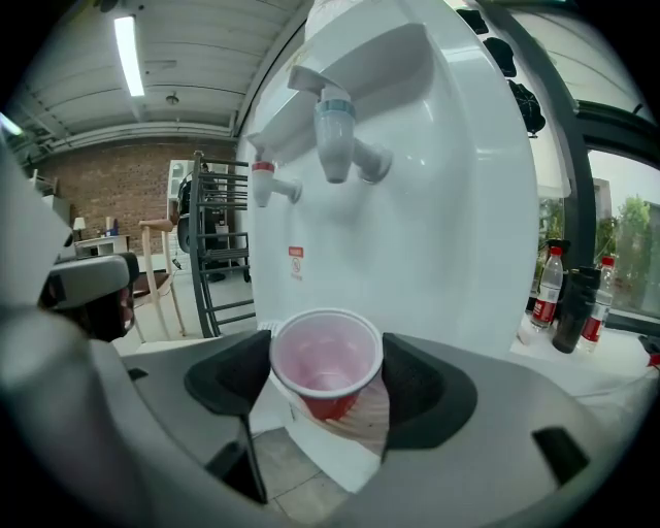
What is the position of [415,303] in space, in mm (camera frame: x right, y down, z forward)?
(57, 29, 95)

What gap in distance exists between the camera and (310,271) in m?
0.178

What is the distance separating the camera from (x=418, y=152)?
0.079 m

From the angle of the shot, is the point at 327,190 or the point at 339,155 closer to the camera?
the point at 339,155

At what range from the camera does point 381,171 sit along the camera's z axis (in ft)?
0.336

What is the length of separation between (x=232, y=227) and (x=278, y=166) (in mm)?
2766

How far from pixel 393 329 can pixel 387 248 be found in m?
0.062

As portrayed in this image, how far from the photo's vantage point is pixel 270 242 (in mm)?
227

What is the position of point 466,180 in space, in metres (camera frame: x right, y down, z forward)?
(0.072, -0.041, 0.061)

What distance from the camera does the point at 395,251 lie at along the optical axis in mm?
105

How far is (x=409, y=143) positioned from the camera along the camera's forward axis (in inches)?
3.24

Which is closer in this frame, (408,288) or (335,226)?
(408,288)

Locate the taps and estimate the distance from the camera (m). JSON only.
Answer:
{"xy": [336, 135], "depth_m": 0.072}

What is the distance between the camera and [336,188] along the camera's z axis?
0.138 meters

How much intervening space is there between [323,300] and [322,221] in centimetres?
8.5

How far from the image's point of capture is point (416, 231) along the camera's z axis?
0.301 ft

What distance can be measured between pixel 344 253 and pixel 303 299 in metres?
0.092
